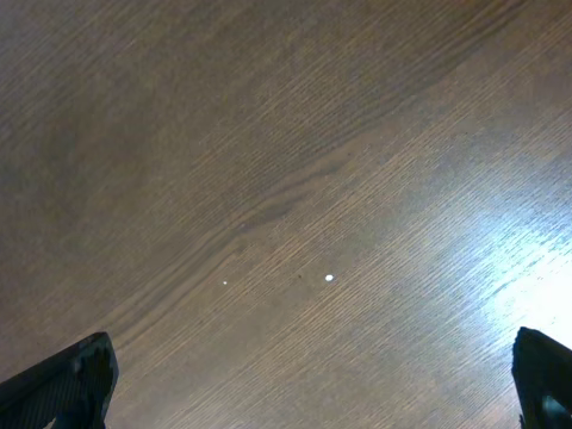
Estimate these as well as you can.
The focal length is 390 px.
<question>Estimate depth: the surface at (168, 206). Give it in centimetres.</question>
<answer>Approx. 29.8 centimetres</answer>
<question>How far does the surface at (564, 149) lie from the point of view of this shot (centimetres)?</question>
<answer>Approx. 28.5 centimetres</answer>
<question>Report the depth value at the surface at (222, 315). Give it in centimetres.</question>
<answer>Approx. 30.2 centimetres</answer>
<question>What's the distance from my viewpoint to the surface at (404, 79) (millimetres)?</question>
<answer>Approx. 285 millimetres</answer>
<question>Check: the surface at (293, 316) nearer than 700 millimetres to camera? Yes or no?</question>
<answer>Yes</answer>
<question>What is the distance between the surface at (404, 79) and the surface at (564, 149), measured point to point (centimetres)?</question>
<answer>Approx. 13.4 centimetres</answer>
